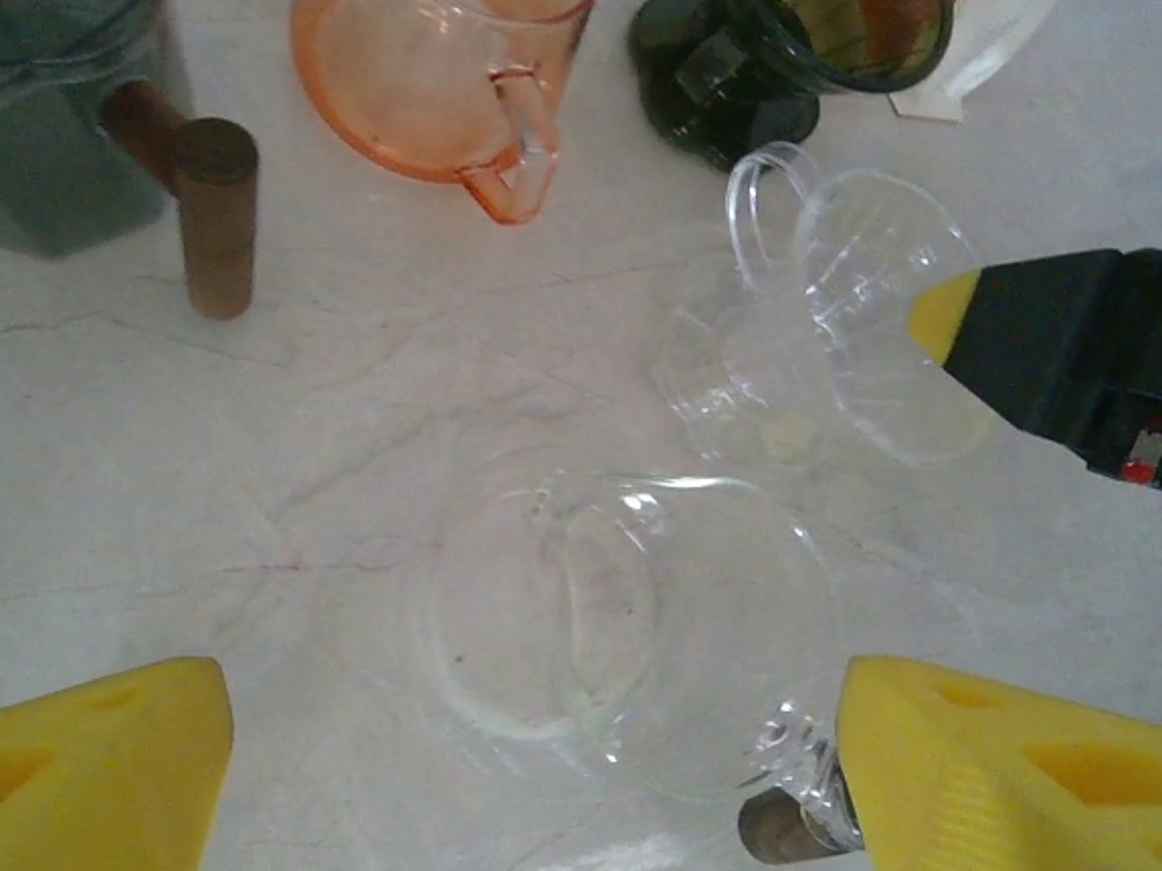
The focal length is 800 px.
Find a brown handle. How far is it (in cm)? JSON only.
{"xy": [205, 160], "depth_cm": 18.1}
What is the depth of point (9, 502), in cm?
23.2
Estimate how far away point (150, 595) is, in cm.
24.1
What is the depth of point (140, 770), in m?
0.074
